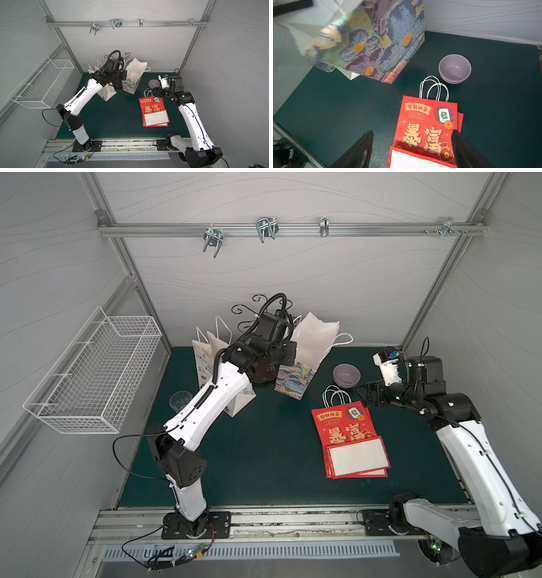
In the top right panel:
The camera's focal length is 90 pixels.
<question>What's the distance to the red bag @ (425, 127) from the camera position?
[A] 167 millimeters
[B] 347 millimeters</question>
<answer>[B]</answer>
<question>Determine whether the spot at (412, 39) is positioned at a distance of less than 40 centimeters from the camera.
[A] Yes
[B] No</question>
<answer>[A]</answer>
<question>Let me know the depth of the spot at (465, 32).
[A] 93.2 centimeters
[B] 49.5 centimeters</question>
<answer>[B]</answer>
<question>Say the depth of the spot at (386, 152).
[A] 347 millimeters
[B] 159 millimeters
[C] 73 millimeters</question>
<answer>[A]</answer>
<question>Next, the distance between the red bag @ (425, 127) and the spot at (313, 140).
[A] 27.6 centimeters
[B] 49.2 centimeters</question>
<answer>[B]</answer>
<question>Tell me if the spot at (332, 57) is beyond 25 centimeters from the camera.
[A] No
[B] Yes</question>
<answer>[A]</answer>
